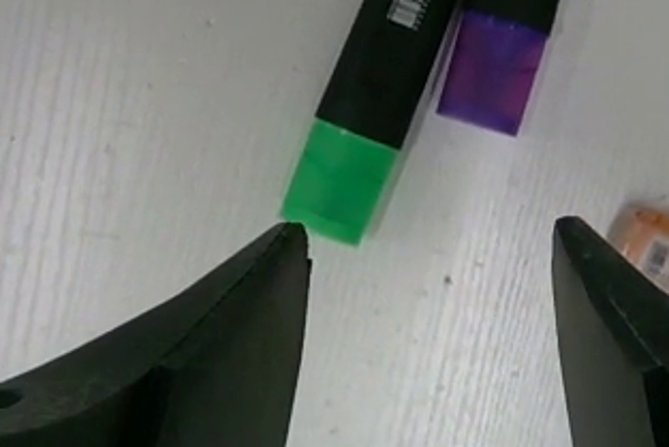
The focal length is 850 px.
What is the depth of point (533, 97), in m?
0.266
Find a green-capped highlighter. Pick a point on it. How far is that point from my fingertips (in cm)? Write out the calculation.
Where the fingertips would meet: pixel (429, 241), depth ≈ 14.9 cm
Green-capped highlighter: pixel (396, 39), depth ≈ 24.8 cm
Forward = object depth - fingertip depth = 24.8 - 14.9 = 9.9 cm
Right of the fingertips ≈ -1.3 cm
Down from the fingertips ≈ -4.6 cm
Distance = sqrt(forward^2 + right^2 + down^2) = sqrt(9.9^2 + (-1.3)^2 + (-4.6)^2) = 11.0 cm
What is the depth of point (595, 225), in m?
0.271
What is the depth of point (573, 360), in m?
0.120
